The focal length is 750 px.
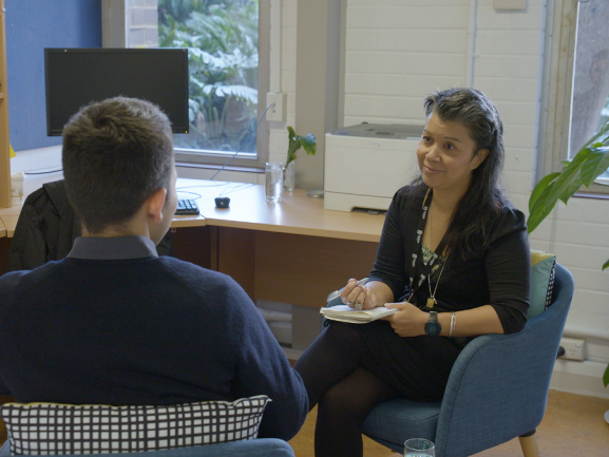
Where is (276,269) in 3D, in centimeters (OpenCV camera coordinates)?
(-13, 18, 336)

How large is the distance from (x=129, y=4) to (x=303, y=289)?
1.73 metres

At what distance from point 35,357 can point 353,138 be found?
6.03ft

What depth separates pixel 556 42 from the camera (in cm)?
302

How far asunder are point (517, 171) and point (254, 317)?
2146mm

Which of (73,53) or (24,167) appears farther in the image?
(24,167)

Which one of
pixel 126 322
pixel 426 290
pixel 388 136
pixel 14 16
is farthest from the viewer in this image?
pixel 14 16

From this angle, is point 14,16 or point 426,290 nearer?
point 426,290

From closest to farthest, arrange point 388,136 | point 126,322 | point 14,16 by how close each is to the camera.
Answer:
point 126,322 → point 388,136 → point 14,16

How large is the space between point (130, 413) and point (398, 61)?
2388mm

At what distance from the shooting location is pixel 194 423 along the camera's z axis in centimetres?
112

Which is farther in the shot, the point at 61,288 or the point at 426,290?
the point at 426,290

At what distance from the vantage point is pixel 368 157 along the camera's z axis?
9.06ft

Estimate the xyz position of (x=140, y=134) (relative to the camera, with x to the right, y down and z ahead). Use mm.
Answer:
(-255, -146, 1162)

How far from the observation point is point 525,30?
2953 mm

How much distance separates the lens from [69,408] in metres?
1.09

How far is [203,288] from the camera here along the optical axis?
3.75ft

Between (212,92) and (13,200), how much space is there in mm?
1216

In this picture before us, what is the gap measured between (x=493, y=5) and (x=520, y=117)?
0.45m

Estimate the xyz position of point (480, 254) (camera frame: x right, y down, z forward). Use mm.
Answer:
(457, 69, 1973)

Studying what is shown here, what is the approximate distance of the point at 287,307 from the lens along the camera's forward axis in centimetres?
367

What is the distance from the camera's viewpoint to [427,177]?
6.73ft

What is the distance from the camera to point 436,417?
1915 millimetres
